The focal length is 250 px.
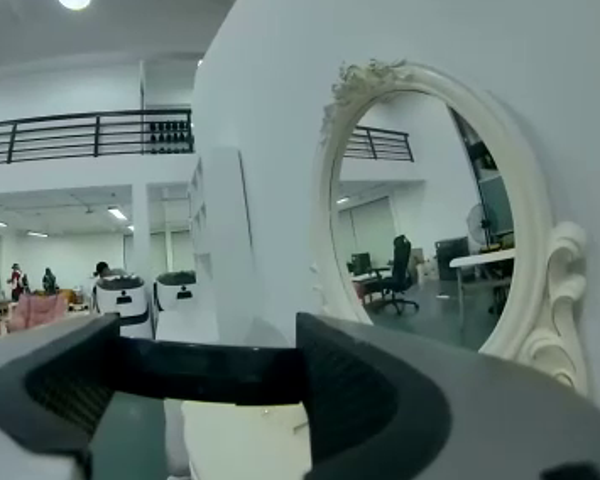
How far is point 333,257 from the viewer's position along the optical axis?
28.76 inches

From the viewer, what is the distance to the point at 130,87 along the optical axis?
313.6cm

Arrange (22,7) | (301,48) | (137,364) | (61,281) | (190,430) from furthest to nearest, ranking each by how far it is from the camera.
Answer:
(61,281) > (22,7) > (301,48) > (190,430) > (137,364)

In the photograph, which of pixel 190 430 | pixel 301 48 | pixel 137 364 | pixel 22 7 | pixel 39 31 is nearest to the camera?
pixel 137 364

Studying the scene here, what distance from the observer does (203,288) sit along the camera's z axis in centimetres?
199.0

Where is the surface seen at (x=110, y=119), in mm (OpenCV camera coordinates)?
(-2736, -1791, 2791)

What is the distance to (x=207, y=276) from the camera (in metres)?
1.898

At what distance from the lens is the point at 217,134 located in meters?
2.018

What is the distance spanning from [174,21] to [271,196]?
4.122 metres

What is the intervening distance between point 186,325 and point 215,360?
6.046 ft

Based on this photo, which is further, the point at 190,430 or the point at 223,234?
the point at 223,234

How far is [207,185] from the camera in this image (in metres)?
1.384

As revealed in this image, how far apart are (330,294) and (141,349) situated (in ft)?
2.171

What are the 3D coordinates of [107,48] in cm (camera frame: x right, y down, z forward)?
(-299.4, -321.4, 264.4)

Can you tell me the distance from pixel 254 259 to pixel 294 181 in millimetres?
633

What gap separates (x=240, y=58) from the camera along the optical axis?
128.1 centimetres

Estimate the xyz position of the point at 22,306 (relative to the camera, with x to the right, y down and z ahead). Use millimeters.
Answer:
(-3137, 1013, 1877)

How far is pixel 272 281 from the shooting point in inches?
48.54

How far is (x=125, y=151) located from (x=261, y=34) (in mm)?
3049

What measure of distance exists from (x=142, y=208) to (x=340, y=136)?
124.65 inches

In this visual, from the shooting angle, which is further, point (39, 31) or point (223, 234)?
point (39, 31)

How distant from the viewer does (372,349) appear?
69mm

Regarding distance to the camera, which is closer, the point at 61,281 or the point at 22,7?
the point at 22,7
